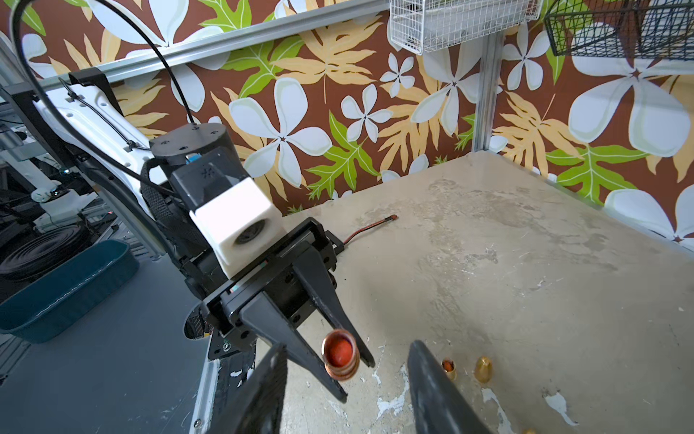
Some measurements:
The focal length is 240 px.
Operator: How far is the spot at pixel 228,356 from me, looking through this camera?
A. 287 mm
B. 418 mm
Robot: B
Operator: Please determine how far apart the spot at pixel 228,356 and the spot at pixel 94,128 are.
A. 99 mm
B. 52 mm
C. 356 mm
D. 187 mm
Robot: C
Operator: Determine the distance from the spot at pixel 618,99 to the spot at pixel 322,137.
A. 607 mm
B. 289 mm
Robot: A
Operator: In terms of distance to the camera, which is greater: the spot at pixel 322,137 or the spot at pixel 94,128?
A. the spot at pixel 94,128
B. the spot at pixel 322,137
Robot: B
Operator: Please determine how far apart the spot at pixel 77,217 and the spot at pixel 428,59 are.
A. 730 mm
B. 160 mm
C. 1560 mm
D. 341 mm
Robot: C
